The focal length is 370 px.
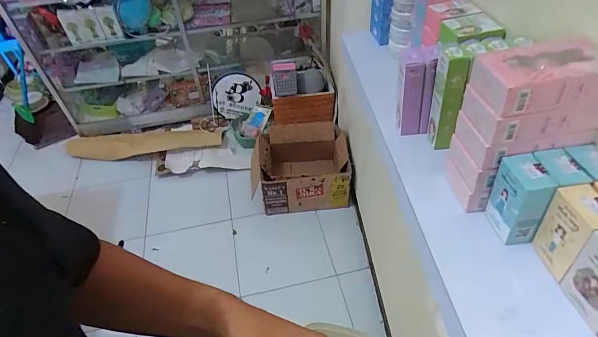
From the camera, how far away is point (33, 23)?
149.0 centimetres

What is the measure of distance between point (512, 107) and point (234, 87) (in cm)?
164.4

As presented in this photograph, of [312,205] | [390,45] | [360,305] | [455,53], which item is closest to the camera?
[455,53]

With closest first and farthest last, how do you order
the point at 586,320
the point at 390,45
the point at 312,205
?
the point at 586,320 → the point at 390,45 → the point at 312,205

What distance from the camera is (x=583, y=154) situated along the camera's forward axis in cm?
34.5

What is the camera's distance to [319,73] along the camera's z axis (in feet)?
5.985

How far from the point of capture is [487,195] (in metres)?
0.394

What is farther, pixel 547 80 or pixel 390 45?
pixel 390 45

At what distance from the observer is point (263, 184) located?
1528mm

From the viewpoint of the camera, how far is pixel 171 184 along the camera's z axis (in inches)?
70.60

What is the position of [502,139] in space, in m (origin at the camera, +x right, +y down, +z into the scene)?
(0.191, -0.027, 0.345)

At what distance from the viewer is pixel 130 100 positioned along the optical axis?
6.021 ft

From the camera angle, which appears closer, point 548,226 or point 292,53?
point 548,226

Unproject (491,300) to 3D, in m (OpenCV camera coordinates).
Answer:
(0.182, 0.125, 0.346)

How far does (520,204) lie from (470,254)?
3.02 inches

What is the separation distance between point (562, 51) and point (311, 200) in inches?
51.81

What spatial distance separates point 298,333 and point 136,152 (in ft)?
5.747

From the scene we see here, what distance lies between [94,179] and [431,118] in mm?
1793

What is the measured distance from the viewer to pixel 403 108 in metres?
0.514

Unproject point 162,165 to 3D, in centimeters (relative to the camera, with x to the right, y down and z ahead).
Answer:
(-66.2, -1.6, 177.8)

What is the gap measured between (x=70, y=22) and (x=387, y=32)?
1402 mm

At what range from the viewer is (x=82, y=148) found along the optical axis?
73.53 inches
